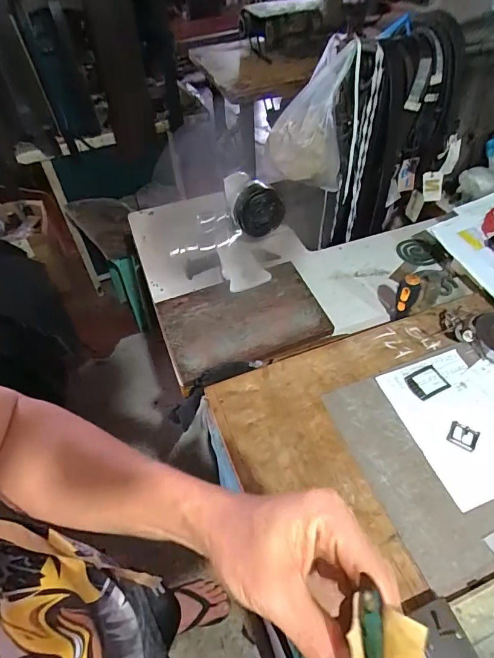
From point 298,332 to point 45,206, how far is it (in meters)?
1.47

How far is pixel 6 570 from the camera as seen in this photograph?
32.5 cm

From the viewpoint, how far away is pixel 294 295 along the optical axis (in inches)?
31.16

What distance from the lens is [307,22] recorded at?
63.50 inches

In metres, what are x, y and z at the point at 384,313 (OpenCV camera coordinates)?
(0.259, -0.030, 0.784)

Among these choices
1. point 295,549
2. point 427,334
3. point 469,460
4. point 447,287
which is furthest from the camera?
point 447,287

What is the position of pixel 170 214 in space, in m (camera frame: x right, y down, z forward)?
(-0.174, -0.260, 0.944)

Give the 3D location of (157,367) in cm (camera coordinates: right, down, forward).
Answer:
(-38.3, 16.4, 178.5)

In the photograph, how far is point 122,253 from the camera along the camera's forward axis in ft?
4.92

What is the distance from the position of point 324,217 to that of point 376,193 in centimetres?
17.8

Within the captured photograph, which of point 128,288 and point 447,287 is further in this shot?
point 128,288

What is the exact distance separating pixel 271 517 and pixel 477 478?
1.427 ft

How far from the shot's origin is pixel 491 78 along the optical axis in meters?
0.92

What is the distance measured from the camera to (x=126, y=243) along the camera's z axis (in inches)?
57.40

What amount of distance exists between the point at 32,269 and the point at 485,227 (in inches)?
41.59

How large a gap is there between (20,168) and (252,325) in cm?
125.6

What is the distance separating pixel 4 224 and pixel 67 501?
197.0 cm

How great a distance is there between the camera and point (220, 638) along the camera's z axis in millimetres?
1104

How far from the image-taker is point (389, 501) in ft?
1.78

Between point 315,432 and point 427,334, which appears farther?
point 427,334

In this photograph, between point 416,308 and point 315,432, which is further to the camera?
point 416,308

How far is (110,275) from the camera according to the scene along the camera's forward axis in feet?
6.08

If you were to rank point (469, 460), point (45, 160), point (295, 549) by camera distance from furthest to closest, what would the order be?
point (45, 160) → point (469, 460) → point (295, 549)
